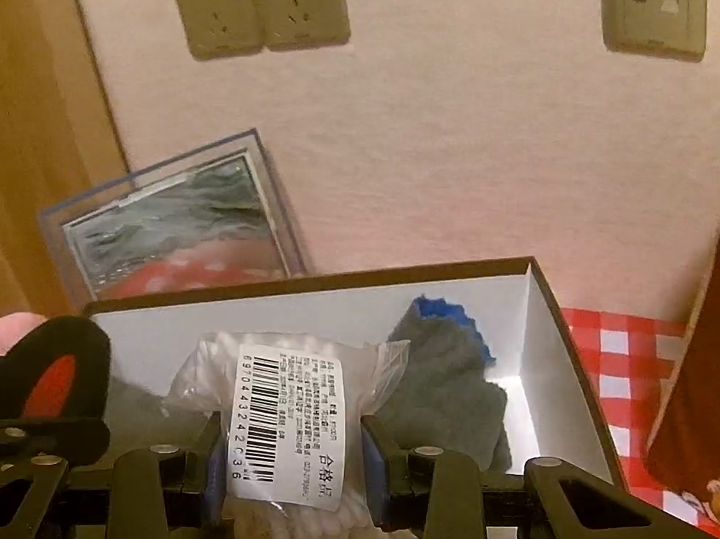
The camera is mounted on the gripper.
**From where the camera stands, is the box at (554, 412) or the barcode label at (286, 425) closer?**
barcode label

